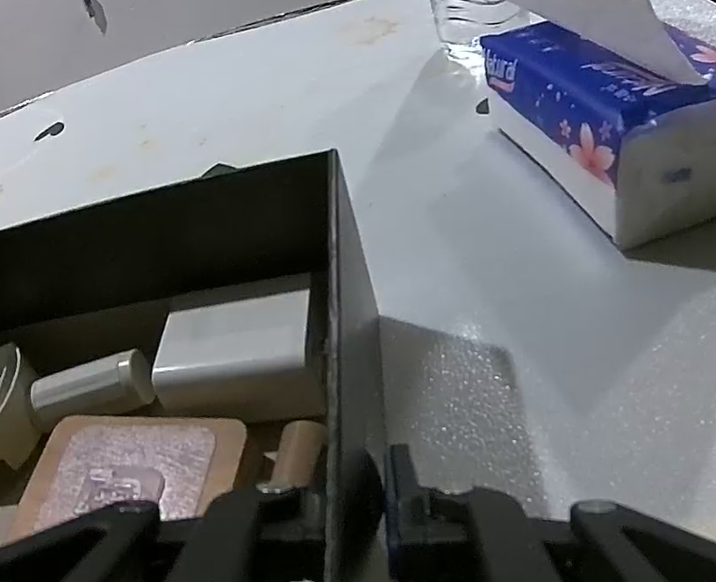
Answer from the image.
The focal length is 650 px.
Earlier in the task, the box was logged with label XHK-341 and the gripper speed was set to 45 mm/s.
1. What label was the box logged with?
The box was logged with label XHK-341.
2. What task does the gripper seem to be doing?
Handling small items in a box
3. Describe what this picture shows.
A dark open box holding several small pale and brown objects sits on a white surface near a blue and white tissue pack, with black gripper parts along the bottom edge.
4. What's nearer the camera in this picture, the black box seen at <90, 225> or point <444, 271>?
Out of the black box seen at <90, 225> and point <444, 271>, closest to the camera is the black box seen at <90, 225>.
5. Please identify which of the small wooden roller seen at <297, 449> and the blue tissue pack seen at <634, 120> is nearest the camera.
In the comparison between the small wooden roller seen at <297, 449> and the blue tissue pack seen at <634, 120>, the closer to the camera is the small wooden roller.
6. Which lies at a shorter distance from the camera: the wood-framed coaster seen at <135, 470> or the silver cylinder seen at <90, 382>?
Measured from the camera, the closer of the wood-framed coaster seen at <135, 470> and the silver cylinder seen at <90, 382> is the wood-framed coaster.
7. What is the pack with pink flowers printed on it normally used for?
It holds paper tissues that are pulled out for wiping or cleaning.
